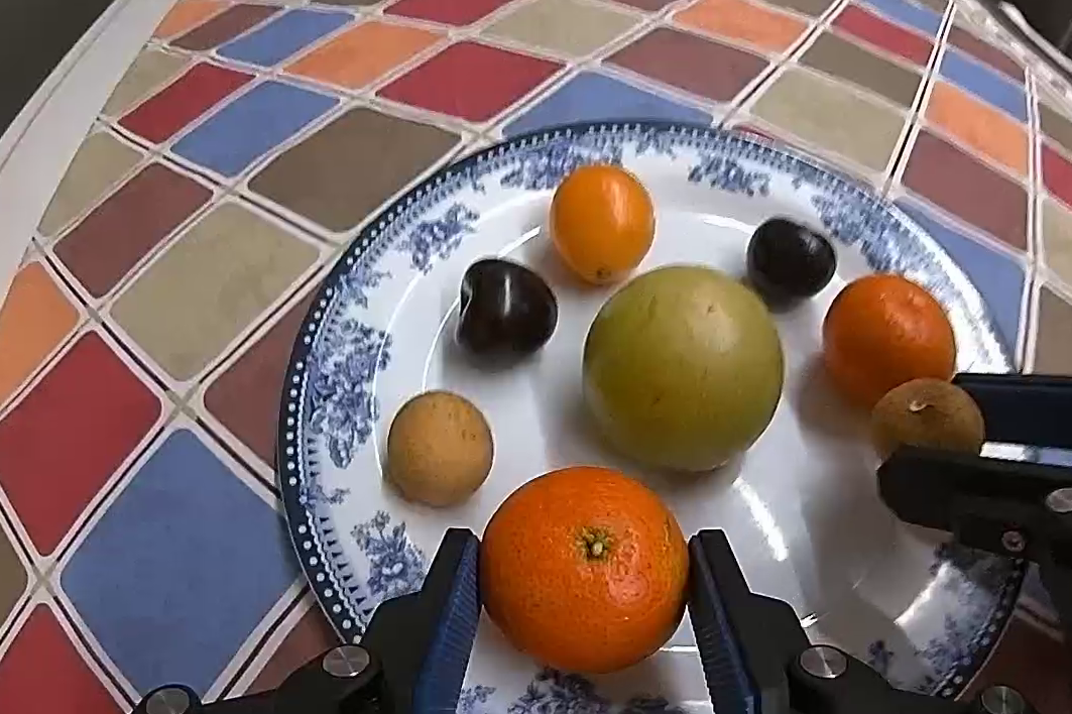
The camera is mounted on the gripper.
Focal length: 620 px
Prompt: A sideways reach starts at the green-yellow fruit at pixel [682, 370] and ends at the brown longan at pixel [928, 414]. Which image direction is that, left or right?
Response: right

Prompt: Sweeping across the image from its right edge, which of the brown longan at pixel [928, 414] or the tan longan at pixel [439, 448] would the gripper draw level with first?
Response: the brown longan

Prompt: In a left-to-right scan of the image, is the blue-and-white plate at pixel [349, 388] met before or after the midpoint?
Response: before

